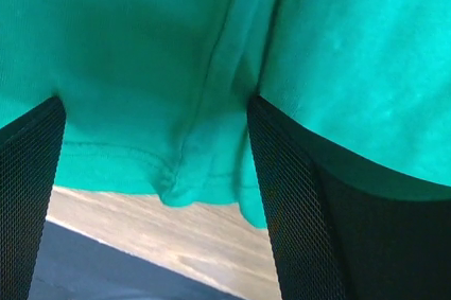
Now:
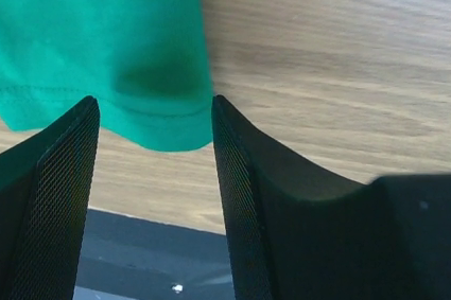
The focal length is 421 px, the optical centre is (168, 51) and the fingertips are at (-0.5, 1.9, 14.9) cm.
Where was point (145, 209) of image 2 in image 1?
[128, 240]
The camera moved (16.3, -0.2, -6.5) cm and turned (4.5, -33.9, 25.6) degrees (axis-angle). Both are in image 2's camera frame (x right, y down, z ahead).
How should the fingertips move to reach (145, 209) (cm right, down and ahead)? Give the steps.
Same point in image 1: (128, 240)
Lens distortion: small
Without the rotation = (128, 240) rotated by (-4.5, 33.9, -25.6) degrees = (518, 259)
Shift in x = 518 − 145 = 373 px
Pixels from centre = 518 − 168 = 350 px
Depth = (focal length × move right − pixels from centre × move ahead) ÷ shift = (421 × 16.3 − 350 × (-6.5)) ÷ 373 = (6862.3 − (-2275)) ÷ 373 = 9137.3 ÷ 373 = 24.5 cm
Right of the camera = (x − centre x) × depth ÷ focal length = (145 − 168) × 24.5 ÷ 421 = -1.3 cm
Down from the camera = (y − centre y) × depth ÷ focal length = (209 − 51) × 24.5 ÷ 421 = 9.2 cm
From the fingertips = (right, down, depth) − fingertips = (-1.3, 9.2, 24.5) − (-0.5, 1.9, 14.9) = (-0.8, 7.3, 9.6) cm
Between the fingers? no
